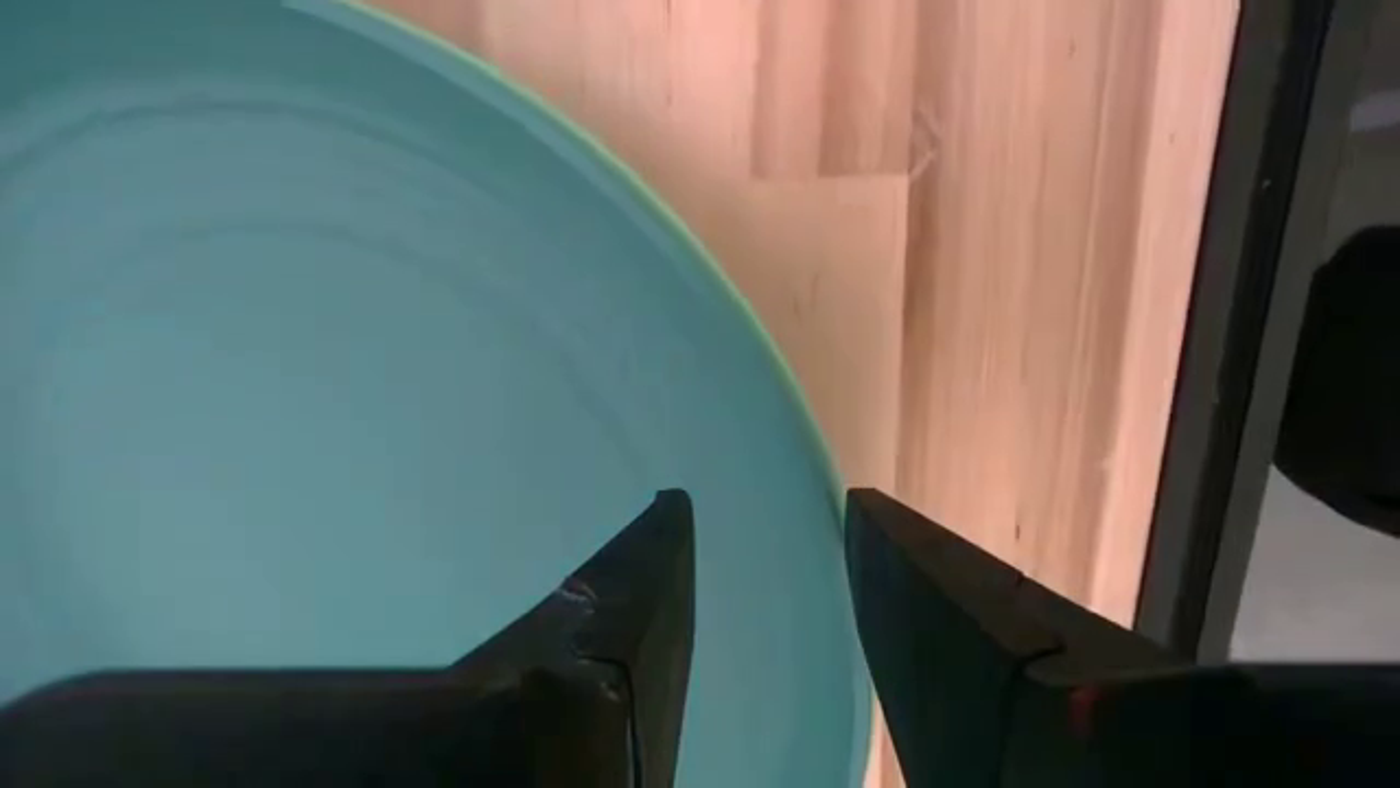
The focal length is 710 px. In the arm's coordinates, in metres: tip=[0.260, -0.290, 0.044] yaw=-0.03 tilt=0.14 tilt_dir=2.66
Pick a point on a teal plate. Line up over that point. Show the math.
Teal plate: pixel (381, 346)
Where the gripper would land: (780, 427)
Error right in the image ≈ -0.079 m
Error up in the image ≈ 0.021 m
Image right, in the arm's axes = (cos(yaw), sin(yaw)) = (cos(-0.03), sin(-0.03)) = (1.000, -0.030)
Image up, in the arm's axes = (-sin(yaw), cos(yaw)) = (0.030, 1.000)
Move = error right · image right + error up · image up = -0.079 · (1.000, -0.030) + 0.021 · (0.030, 1.000) = (-0.078, 0.023) m
Goal = tip + move = (0.260, -0.290) + (-0.078, 0.023) = (0.182, -0.267) m
Distance to move = √((-0.078)² + 0.023²) = 0.081 m
Lined up before the move (within 0.02 m)? 0.081 ≥ 0.02, so no
